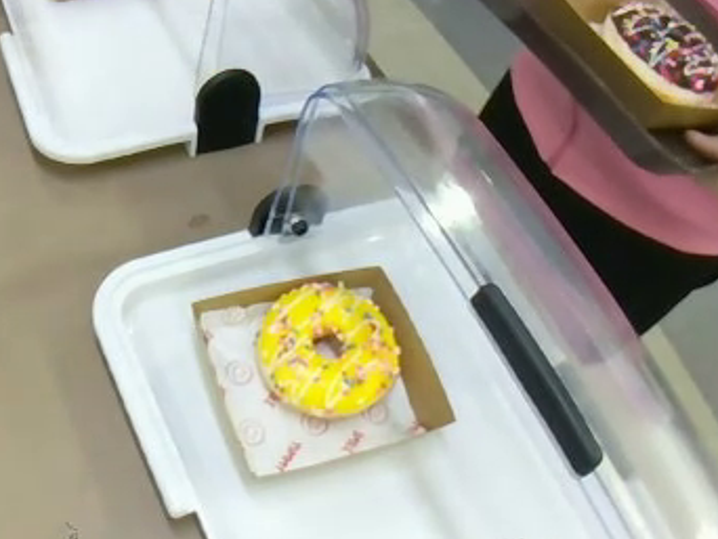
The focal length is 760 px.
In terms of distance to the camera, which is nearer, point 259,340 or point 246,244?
point 259,340

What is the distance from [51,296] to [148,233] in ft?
0.295

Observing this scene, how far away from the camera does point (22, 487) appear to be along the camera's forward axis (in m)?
0.418

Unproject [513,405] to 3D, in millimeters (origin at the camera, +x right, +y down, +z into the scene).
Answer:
(113, 97, 538)

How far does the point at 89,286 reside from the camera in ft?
1.689

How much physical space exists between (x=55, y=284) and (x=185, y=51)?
281mm

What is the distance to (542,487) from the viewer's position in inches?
19.85

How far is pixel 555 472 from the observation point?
514 mm

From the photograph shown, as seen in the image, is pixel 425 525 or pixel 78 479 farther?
pixel 425 525

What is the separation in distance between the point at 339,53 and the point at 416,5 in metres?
1.978

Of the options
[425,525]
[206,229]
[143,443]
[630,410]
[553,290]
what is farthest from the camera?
[206,229]

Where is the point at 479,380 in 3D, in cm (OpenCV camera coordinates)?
(8.8, 7.9, 54.3)

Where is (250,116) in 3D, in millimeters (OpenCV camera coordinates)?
(-87, -127, 611)

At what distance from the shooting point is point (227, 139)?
615 millimetres

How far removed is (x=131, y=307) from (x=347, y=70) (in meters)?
0.312

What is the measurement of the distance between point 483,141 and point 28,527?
0.355 metres

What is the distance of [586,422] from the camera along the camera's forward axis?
308 mm

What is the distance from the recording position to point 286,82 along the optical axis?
2.146ft

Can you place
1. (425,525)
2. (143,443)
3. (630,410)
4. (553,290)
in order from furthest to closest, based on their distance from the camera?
1. (425,525)
2. (143,443)
3. (553,290)
4. (630,410)

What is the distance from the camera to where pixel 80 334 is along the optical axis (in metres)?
0.491

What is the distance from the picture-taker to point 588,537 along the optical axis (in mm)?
491

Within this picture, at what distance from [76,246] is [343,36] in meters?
0.291

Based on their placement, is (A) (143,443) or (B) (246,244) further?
(B) (246,244)
